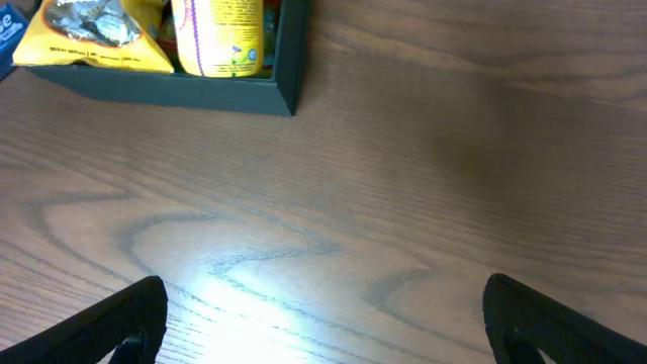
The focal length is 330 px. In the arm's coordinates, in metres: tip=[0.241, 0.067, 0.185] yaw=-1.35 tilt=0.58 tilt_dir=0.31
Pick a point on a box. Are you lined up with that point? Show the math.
Box: at (246, 95)
Spot straight below the gripper: (334, 254)
Gap right in the image ≈ -0.068 m
Gap up in the image ≈ 0.124 m
Image right, in the arm's axes = (cos(yaw), sin(yaw)) = (cos(-1.35), sin(-1.35)) = (0.219, -0.976)
Image up, in the arm's axes = (-sin(yaw), cos(yaw)) = (0.976, 0.219)
Move = gap right × image right + gap up × image up = -0.068 × (0.219, -0.976) + 0.124 × (0.976, 0.219) = (0.106, 0.094) m
New position = tip + move = (0.241, 0.067) + (0.106, 0.094) = (0.347, 0.161) m
Length of the move = √(0.106² + 0.094²) = 0.142 m
Lined up (within 0.02 m)? 0.142 ≥ 0.02, so no
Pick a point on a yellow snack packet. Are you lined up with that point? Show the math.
Yellow snack packet: at (97, 31)
Spot straight below the gripper: (334, 254)
Gap right in the image ≈ -0.174 m
Gap up in the image ≈ 0.165 m
Image right, in the arm's axes = (cos(yaw), sin(yaw)) = (cos(-1.35), sin(-1.35)) = (0.219, -0.976)
Image up, in the arm's axes = (-sin(yaw), cos(yaw)) = (0.976, 0.219)
Move = gap right × image right + gap up × image up = -0.174 × (0.219, -0.976) + 0.165 × (0.976, 0.219) = (0.123, 0.206) m
New position = tip + move = (0.241, 0.067) + (0.123, 0.206) = (0.364, 0.273) m
Length of the move = √(0.123² + 0.206²) = 0.240 m
Lined up (within 0.02 m)? 0.240 ≥ 0.02, so no
